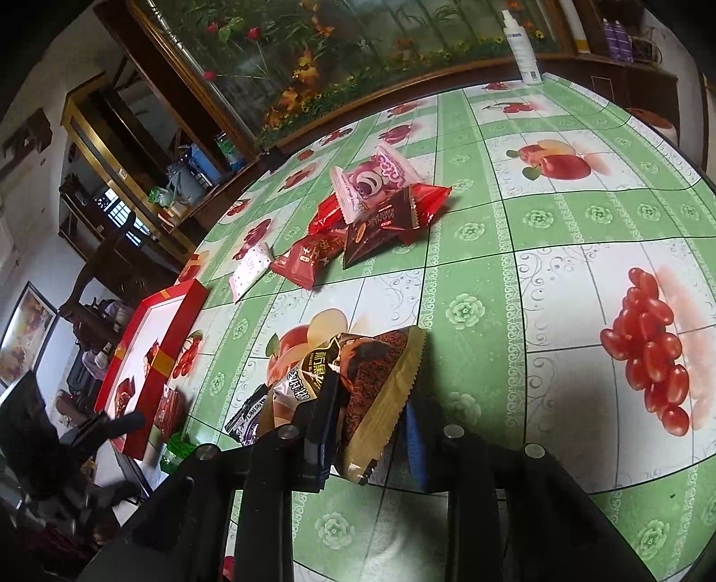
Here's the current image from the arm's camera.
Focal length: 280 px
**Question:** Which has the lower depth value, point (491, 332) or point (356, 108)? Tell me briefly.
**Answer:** Point (491, 332) is in front.

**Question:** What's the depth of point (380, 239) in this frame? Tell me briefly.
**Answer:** Looks like 7.7 in.

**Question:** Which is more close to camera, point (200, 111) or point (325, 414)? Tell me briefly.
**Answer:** Point (325, 414) is in front.

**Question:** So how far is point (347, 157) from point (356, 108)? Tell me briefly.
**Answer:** Straight line: 37.2 in.

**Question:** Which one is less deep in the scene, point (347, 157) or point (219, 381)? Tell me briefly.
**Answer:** The nearer one is point (219, 381).

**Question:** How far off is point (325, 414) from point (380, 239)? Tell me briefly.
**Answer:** Close to 5.6 in.

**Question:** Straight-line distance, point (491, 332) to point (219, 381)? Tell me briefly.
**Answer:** roughly 8.7 in

